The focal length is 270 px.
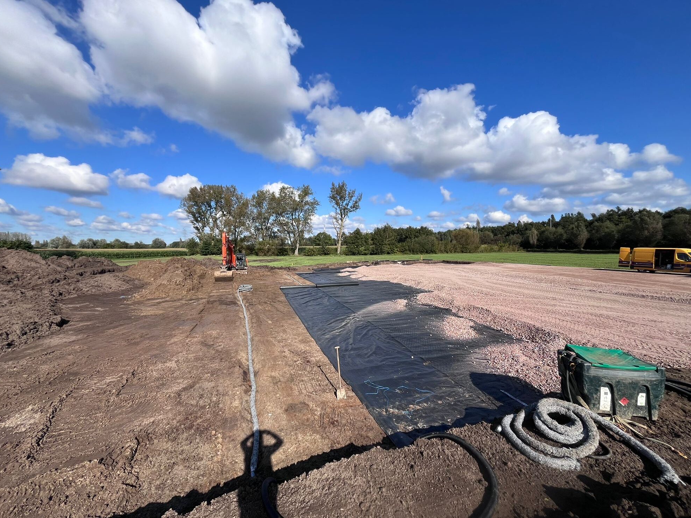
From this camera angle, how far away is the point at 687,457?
2.40 m

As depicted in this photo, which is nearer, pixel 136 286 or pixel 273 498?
pixel 273 498

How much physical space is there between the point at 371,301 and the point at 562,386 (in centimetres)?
758

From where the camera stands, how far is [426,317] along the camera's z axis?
8111 mm

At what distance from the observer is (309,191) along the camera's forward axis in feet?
163

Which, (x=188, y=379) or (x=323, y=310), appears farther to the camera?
(x=323, y=310)

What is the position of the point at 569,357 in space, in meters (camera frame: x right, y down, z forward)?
(2.46, 1.09, 3.01)

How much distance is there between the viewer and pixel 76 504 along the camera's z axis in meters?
2.36

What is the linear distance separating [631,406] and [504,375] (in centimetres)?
181

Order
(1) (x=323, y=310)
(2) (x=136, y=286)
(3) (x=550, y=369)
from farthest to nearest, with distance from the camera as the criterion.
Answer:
(2) (x=136, y=286) > (1) (x=323, y=310) > (3) (x=550, y=369)

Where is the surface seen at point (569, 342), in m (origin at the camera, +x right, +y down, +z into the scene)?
(4.56, 1.71, 5.58)

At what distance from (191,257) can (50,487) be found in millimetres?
44806

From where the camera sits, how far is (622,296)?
33.8ft

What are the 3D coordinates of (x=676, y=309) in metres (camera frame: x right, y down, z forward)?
(9.91, 1.54, 8.22)

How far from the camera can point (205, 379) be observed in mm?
4583

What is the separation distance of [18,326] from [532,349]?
1184 cm

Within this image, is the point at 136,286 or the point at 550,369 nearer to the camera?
the point at 550,369

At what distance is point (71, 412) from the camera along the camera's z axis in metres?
3.66

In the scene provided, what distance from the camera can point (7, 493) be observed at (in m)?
2.45

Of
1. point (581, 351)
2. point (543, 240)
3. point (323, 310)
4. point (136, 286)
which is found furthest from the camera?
point (543, 240)

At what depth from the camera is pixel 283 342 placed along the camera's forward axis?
642cm

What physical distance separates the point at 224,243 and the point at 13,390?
12.0 metres

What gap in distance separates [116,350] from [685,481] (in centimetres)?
841
